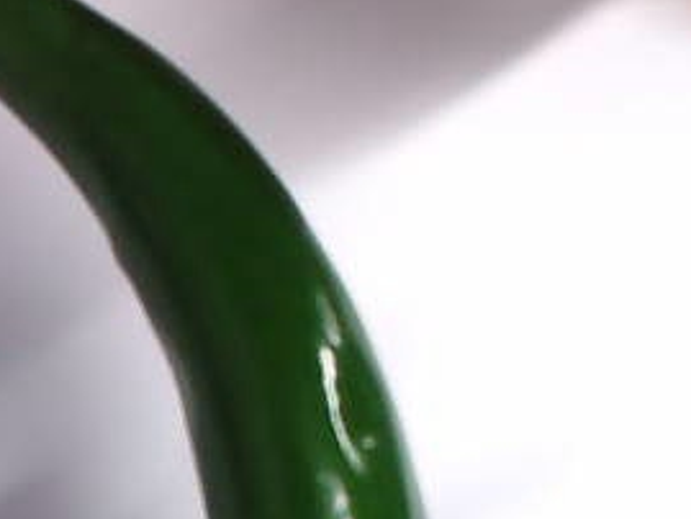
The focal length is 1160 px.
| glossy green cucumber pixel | (314, 481) |
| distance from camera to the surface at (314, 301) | 11.2 cm |
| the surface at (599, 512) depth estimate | 25.5 cm |
